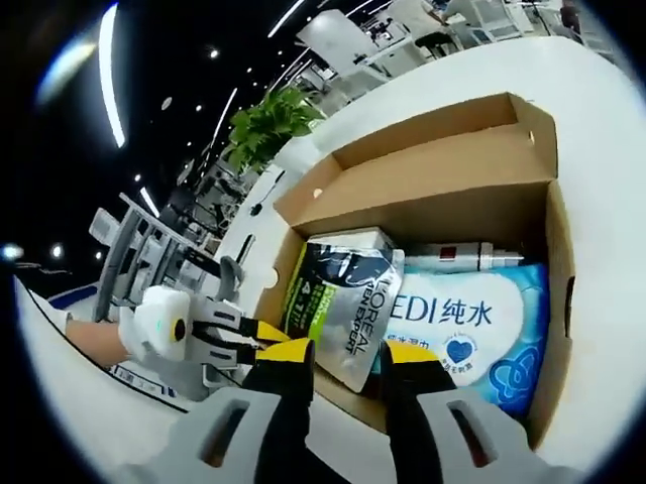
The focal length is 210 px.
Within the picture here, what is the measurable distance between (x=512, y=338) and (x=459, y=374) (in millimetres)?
36

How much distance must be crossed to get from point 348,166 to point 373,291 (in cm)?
25.2

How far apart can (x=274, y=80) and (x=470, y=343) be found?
6.768 metres

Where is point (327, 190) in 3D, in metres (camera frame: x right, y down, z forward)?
(-0.018, -0.085, 0.317)

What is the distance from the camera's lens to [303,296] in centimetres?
22.7

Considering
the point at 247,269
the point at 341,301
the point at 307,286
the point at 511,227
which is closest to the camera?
the point at 511,227

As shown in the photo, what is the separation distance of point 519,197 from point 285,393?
0.161 meters

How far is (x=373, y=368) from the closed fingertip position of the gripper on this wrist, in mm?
39

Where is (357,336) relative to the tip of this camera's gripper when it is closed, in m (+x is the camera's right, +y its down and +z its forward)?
(0.003, 0.015, 0.028)

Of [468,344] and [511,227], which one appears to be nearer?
[468,344]

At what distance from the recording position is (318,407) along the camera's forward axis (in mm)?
207

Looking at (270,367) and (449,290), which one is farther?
(449,290)

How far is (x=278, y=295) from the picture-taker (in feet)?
0.849

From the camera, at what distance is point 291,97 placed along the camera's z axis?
540 mm

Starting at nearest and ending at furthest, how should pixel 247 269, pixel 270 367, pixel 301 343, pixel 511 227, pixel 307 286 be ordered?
pixel 270 367, pixel 301 343, pixel 511 227, pixel 307 286, pixel 247 269

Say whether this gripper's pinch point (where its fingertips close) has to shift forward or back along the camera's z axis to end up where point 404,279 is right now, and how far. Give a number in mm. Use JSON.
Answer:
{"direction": "forward", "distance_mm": 25}

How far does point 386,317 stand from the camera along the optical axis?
14.4cm

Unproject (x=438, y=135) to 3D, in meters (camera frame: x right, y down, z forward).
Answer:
(0.128, -0.143, 0.228)

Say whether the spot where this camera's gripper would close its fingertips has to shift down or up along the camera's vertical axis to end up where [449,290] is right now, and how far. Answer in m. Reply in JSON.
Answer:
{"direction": "up", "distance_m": 0.026}

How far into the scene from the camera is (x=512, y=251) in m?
0.130

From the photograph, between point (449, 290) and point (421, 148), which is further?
point (421, 148)

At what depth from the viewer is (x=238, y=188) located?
5270 mm

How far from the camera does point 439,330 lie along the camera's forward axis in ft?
0.371

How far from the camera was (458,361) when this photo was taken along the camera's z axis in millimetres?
94

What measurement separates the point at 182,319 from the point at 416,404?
0.666ft

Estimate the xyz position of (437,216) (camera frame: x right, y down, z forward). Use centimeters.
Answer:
(7.7, -2.3, 15.3)

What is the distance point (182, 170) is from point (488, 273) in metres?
6.055
